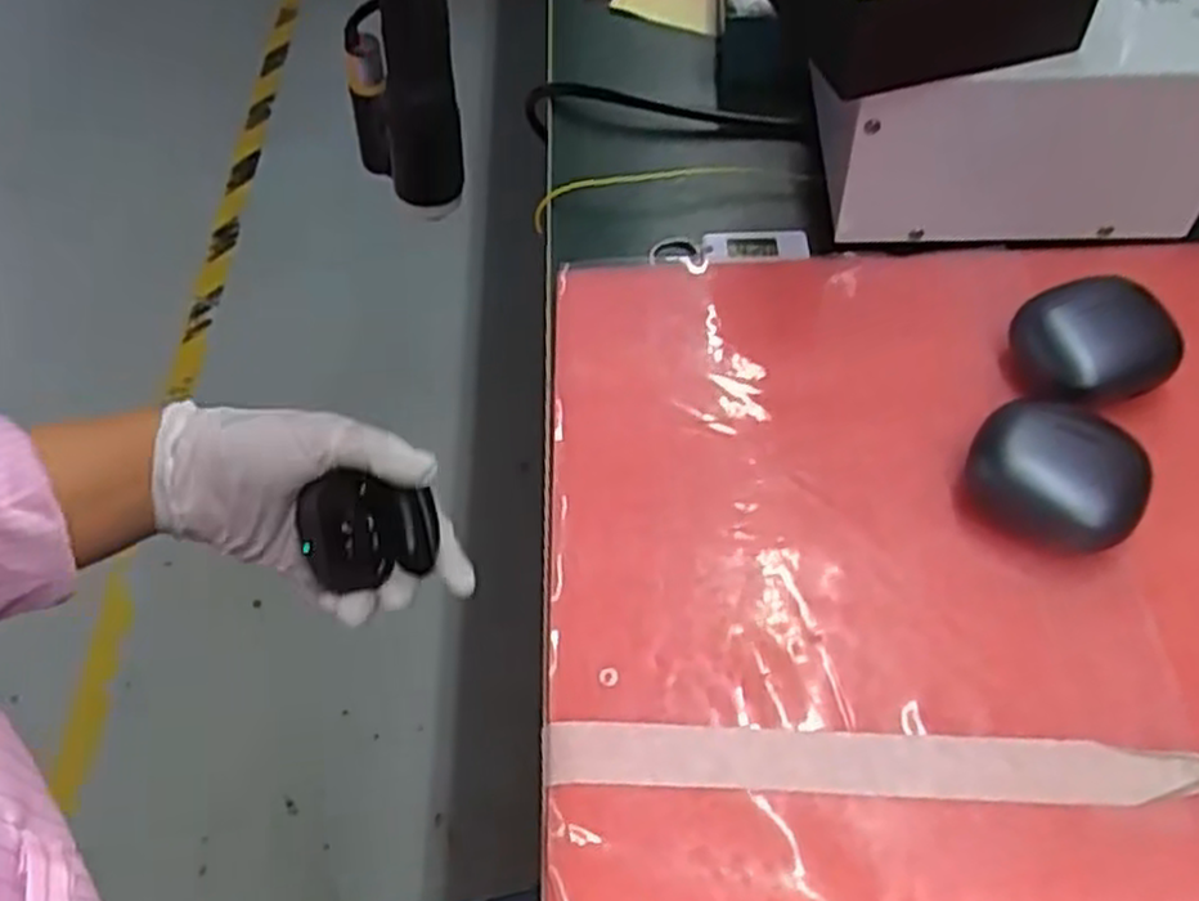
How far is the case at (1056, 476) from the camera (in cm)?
34.2
